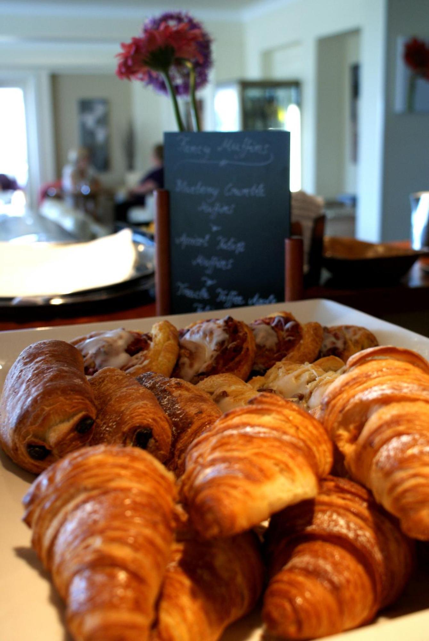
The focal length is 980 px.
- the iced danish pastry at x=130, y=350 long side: 3.8 inches.
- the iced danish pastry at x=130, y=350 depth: 37.5 inches.
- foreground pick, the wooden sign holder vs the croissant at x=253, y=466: The croissant.
